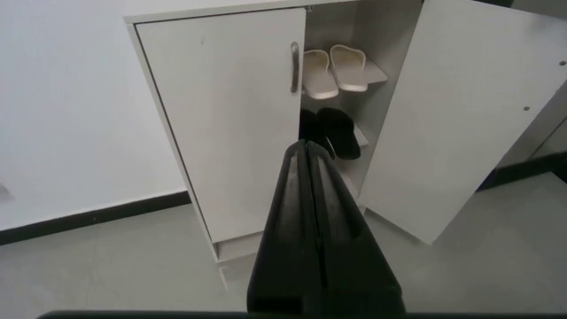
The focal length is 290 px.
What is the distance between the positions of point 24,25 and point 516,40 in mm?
839

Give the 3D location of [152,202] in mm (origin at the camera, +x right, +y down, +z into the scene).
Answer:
(-415, 133, 948)

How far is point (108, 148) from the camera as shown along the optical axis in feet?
2.54

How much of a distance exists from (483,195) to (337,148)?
68.8 centimetres

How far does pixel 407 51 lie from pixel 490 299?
759 millimetres

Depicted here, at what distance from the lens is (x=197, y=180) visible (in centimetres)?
57.3

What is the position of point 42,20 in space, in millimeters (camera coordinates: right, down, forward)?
(-451, -267, 554)

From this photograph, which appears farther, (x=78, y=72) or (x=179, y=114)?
(x=78, y=72)

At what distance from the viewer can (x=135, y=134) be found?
765 mm

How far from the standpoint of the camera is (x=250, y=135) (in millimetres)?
533

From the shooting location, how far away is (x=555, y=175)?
1124 millimetres

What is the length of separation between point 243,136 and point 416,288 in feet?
2.28

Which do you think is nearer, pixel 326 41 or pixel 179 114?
pixel 179 114

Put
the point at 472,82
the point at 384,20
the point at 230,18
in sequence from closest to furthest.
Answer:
the point at 230,18, the point at 472,82, the point at 384,20

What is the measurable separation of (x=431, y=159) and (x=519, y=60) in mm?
239

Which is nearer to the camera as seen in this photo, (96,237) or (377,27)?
(377,27)

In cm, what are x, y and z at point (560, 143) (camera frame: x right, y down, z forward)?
(100.5, -6.3, 103.2)

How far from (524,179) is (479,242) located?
380mm

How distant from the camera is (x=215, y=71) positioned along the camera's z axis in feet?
1.40

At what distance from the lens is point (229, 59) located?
0.42m

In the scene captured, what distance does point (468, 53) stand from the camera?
1.530 ft

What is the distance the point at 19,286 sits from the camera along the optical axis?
0.82 m

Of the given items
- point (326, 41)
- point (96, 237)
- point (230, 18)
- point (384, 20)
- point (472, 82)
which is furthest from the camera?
point (96, 237)
